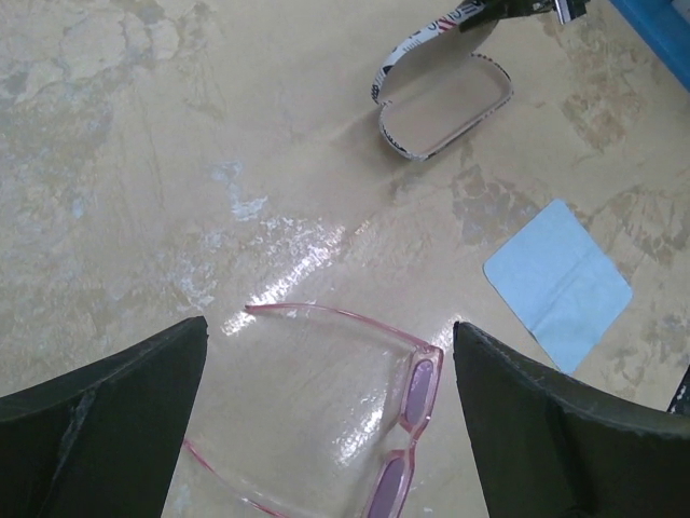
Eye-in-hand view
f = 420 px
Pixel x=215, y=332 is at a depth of 31.7 centimeters.
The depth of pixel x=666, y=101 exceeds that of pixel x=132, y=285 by 25.2 centimeters.
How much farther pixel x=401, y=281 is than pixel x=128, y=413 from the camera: 27.8 centimeters.
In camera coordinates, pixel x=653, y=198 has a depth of 50.1 centimeters.
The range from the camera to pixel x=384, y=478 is 31.6 centimeters.
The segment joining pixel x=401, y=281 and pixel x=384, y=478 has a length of 15.9 centimeters.
